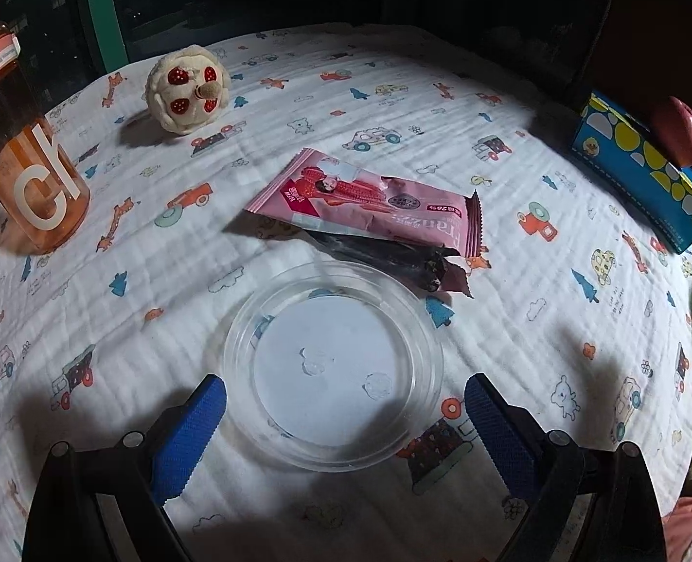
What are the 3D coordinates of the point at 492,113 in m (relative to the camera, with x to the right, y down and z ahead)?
(0.176, -0.204, 0.288)

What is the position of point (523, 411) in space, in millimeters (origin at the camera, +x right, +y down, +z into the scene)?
(60, 43, 81)

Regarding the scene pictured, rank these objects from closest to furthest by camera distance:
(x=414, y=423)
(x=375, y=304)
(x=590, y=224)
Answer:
(x=414, y=423), (x=375, y=304), (x=590, y=224)

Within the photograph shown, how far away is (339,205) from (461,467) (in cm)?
14.6

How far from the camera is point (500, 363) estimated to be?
0.456ft

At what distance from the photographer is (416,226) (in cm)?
15.2

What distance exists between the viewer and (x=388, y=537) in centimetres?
9.4

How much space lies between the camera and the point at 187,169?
20.6cm

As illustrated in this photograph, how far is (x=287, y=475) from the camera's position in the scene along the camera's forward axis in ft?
0.355

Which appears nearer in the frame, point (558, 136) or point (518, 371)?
point (518, 371)

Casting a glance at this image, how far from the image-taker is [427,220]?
6.21 inches

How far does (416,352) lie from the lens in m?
0.141

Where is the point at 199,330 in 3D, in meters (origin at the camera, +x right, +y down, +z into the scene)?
(-0.076, 0.025, 0.140)

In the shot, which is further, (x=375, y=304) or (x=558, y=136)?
(x=558, y=136)

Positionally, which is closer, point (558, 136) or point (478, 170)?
point (478, 170)

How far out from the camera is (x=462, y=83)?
33.1 centimetres

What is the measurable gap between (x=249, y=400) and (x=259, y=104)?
27.9 centimetres

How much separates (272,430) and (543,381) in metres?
0.145

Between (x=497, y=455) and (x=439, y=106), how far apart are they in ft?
1.068

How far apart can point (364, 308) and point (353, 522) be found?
0.344 ft

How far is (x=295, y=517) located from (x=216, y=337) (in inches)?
3.72

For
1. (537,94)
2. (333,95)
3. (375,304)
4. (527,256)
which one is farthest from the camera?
(537,94)

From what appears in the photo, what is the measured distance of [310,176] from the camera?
178mm
